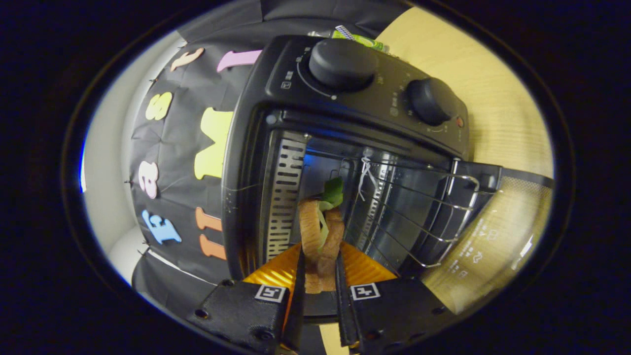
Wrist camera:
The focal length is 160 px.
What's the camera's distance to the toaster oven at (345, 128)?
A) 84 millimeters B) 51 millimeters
A)
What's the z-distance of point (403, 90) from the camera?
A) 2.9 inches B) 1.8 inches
A)
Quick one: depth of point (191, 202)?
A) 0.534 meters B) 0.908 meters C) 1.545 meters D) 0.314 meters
A)
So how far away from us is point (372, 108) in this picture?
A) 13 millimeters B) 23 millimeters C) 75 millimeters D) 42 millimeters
C)
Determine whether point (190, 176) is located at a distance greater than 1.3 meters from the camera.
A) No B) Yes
A)
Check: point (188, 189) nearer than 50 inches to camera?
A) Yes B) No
A)
